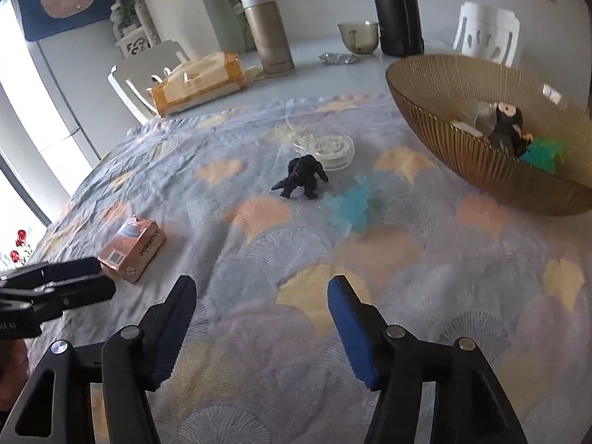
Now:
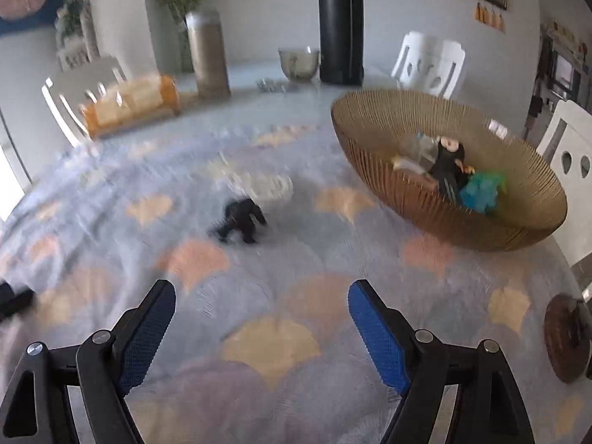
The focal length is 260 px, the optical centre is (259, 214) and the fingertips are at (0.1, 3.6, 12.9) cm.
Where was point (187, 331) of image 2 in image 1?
[245, 276]
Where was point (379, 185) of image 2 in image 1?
[438, 145]
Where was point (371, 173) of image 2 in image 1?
[429, 134]
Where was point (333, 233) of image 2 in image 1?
[392, 190]
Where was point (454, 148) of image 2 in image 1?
[511, 113]
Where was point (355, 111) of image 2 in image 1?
[411, 75]
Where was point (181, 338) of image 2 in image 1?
[238, 282]
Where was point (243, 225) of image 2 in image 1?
[305, 181]
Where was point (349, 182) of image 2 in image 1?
[408, 144]
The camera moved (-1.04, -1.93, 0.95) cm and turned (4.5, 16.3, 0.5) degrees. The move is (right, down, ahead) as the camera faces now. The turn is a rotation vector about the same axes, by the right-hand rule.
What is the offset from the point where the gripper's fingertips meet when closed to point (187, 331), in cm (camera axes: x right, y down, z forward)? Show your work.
In image 1: (245, 276)
Lens distortion: too large to triangulate
Depth ≈ 15.0 cm
Right of the camera ≈ -4.7 cm
Down from the camera ≈ 7.5 cm
Offset = (right, down, depth) - fingertips = (-4.7, 7.5, 15.0) - (0.1, 3.6, 12.9) = (-4.8, 3.9, 2.1) cm
Between the fingers? no
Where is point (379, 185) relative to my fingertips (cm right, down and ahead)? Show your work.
In image 1: (438, 145)
Lens distortion: too large to triangulate
Depth ≈ 16.3 cm
Right of the camera ≈ 8.2 cm
Down from the camera ≈ -2.0 cm
Offset = (right, down, depth) - fingertips = (8.2, -2.0, 16.3) - (0.1, 3.6, 12.9) = (8.1, -5.6, 3.4) cm
Between the fingers? no
